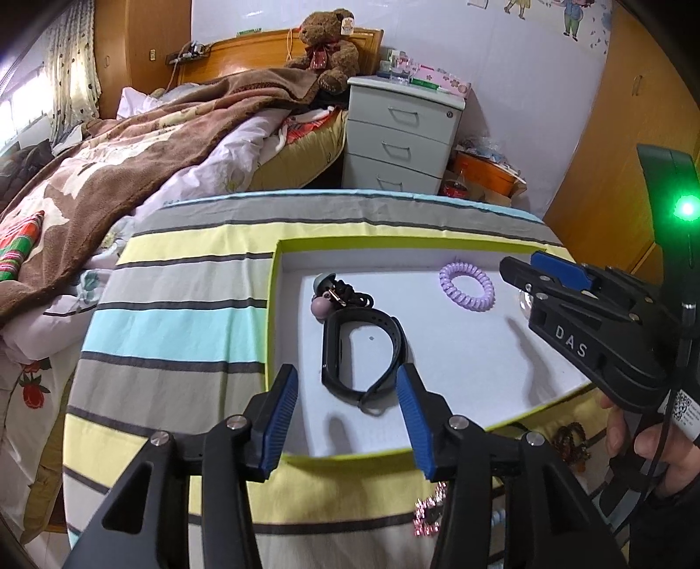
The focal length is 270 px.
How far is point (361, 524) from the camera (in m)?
0.113
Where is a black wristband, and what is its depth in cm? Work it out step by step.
Position in the image: (375, 317)
Edge pixels: (322, 355), (405, 359)
Size in the image = √((405 − 322)² + (359 − 355)²) = 83 px
Actual size ≈ 5.1 cm
Distance from the camera = focal length × actual size / size in the image = 270 × 5.1 / 83 = 16.6 cm
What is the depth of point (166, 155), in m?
0.510
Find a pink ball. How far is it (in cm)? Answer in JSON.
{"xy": [322, 305], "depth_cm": 18.2}
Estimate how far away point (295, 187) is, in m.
0.783
